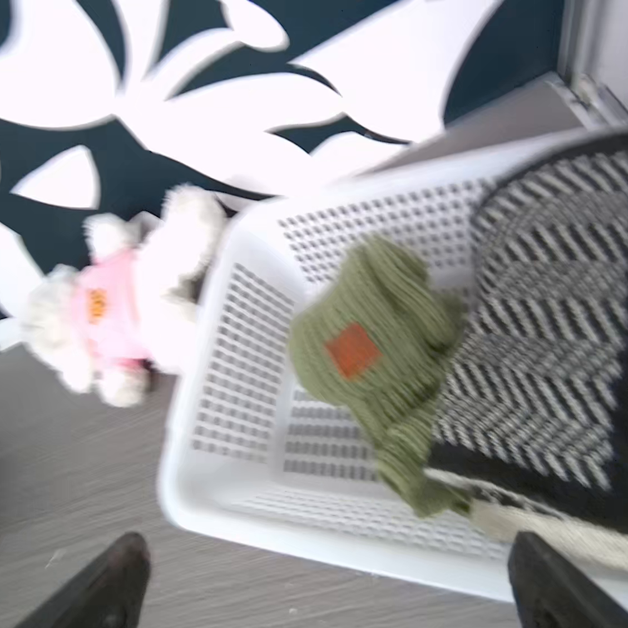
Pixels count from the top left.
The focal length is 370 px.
Input: What lateral offset separates the green knitted hat located at (364, 340) from the gripper's fingertips?
Output: right 0.014 m
Input: Which way is the scarf located at (563, 346) from the fingertips, left or right, and how far?
1: right 0.121 m 2: left 0.121 m
Output: 1: right 0.121 m
Input: Tell me how much farther the gripper must advance to line up with the scarf located at (563, 346).
1: 0.063 m 2: 0.123 m
Output: 2: 0.123 m
